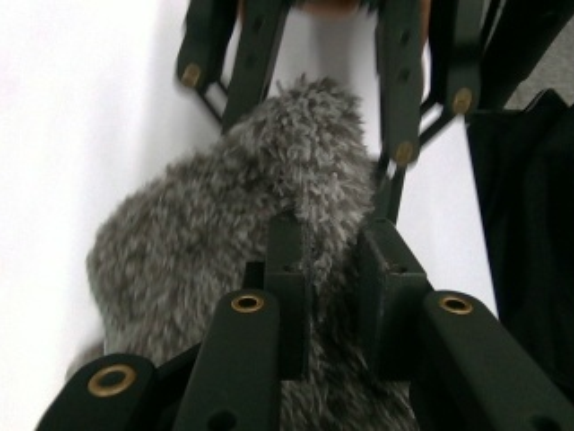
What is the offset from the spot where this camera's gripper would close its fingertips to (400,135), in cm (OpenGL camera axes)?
(2.5, 3.3, -0.8)

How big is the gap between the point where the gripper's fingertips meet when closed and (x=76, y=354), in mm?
127

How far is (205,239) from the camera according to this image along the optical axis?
0.09 m

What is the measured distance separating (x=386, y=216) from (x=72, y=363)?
0.474ft

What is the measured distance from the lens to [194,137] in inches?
7.80

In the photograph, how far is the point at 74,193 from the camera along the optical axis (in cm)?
18.8

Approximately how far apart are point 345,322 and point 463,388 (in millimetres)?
34

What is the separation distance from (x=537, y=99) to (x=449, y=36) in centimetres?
38.2

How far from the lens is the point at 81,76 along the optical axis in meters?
0.20

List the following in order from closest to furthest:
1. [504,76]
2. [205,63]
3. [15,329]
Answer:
[205,63] → [15,329] → [504,76]

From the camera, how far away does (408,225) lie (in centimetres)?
18.9

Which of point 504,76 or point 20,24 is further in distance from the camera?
point 504,76

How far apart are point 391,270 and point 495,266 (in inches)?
9.21

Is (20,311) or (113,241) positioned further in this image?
(20,311)

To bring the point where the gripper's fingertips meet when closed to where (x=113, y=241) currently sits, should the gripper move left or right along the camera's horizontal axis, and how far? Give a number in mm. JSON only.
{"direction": "left", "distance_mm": 58}

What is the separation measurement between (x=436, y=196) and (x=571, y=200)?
5.07 inches

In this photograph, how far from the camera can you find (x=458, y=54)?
11.4 cm

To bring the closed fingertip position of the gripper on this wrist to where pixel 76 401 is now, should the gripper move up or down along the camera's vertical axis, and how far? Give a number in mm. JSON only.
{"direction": "down", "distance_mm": 17}

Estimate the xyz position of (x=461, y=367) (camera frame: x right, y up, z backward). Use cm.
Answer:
(2.5, -2.1, -5.4)

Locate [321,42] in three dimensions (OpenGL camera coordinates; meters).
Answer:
(0.020, 0.096, -0.216)

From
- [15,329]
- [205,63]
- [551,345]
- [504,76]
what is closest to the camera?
[205,63]

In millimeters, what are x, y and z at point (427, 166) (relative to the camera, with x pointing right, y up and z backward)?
(72, 25, -198)

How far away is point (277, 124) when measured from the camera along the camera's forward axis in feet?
0.30

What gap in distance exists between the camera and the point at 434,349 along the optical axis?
2.43 inches

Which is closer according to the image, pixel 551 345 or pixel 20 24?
pixel 20 24

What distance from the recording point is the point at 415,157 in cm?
12.3

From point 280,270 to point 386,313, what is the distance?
0.02 metres
